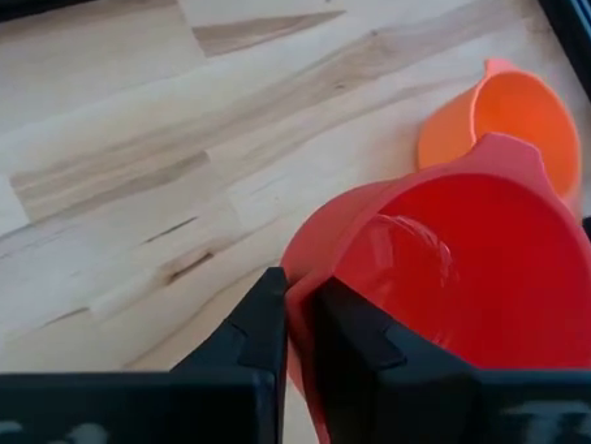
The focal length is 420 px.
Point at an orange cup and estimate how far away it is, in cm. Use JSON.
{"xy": [510, 104], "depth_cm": 26.7}
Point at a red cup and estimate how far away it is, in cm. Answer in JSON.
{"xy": [453, 241], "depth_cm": 13.4}
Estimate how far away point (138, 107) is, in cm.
22.1
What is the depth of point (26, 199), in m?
0.197
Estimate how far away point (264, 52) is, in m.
0.251
